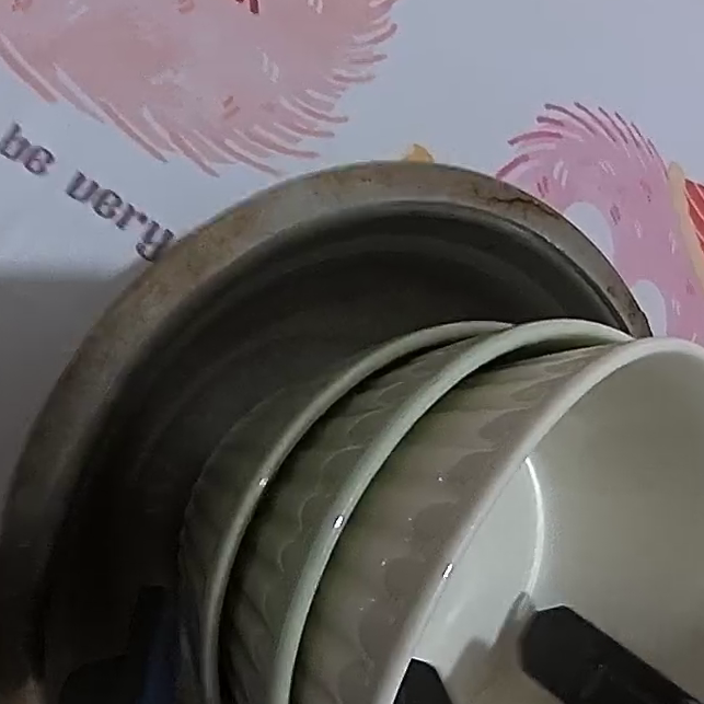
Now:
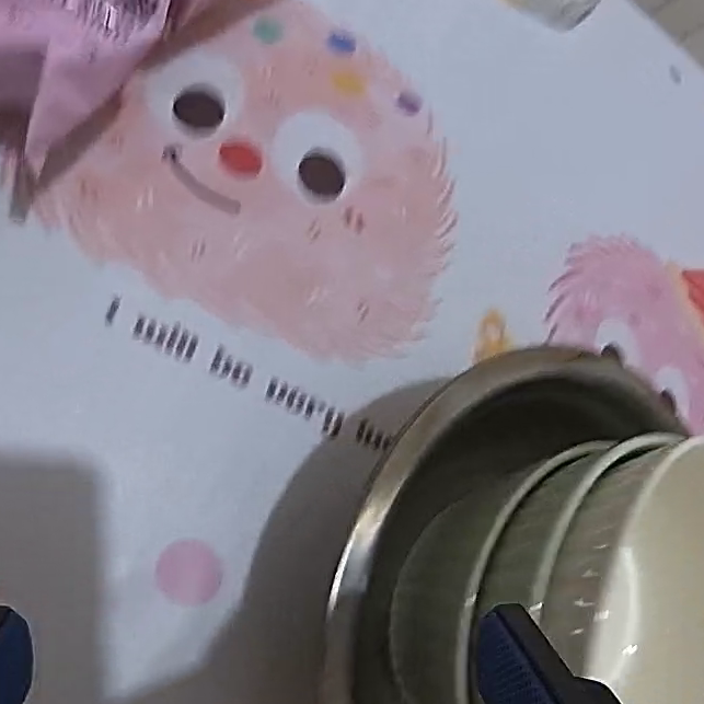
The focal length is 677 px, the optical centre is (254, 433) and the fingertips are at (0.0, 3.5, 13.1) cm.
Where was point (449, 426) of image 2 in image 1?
[274, 247]
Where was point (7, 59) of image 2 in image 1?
out of view
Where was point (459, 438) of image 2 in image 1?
[305, 273]
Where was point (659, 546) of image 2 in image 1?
[588, 474]
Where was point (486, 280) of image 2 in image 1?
[421, 111]
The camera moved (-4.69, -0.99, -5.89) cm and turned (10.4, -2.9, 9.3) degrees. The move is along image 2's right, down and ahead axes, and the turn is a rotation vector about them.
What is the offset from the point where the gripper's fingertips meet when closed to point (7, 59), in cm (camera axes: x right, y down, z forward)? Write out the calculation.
In image 1: out of view, so can't triangulate
Estimated depth ~ 14.9 cm
Right of the camera ~ -6.5 cm
Down from the camera ~ -9.8 cm
From the fingertips = (right, down, depth) - fingertips = (-6.5, -9.8, 14.9) - (0.0, 3.5, 13.1) = (-6.5, -13.3, 1.8) cm
Would the fingertips close on that exact spot? no
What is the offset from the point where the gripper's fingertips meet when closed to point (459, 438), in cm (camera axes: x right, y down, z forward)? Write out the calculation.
In image 1: (305, 273)
Lens distortion: small
Corrected for the turn = (305, 273) rotated by (-10.4, 2.9, -9.3) degrees = (322, 389)
Shift in x = 322 - 459 = -137 px
Pixels from centre = 322 - 254 = 68 px
Depth = (focal length * move right - pixels from centre * move ahead) / shift = (677 * (-4.69) - 68 * (-5.89)) / (-137) = (-3175.13 - (-400.52)) / (-137) = -2774.61 / (-137) = 20.3 cm
Right of the camera ~ 6.3 cm
Down from the camera ~ 0.1 cm
From the fingertips = (right, down, depth) - fingertips = (6.3, 0.1, 20.3) - (0.0, 3.5, 13.1) = (6.3, -3.4, 7.2) cm
Would the fingertips close on that exact spot? no
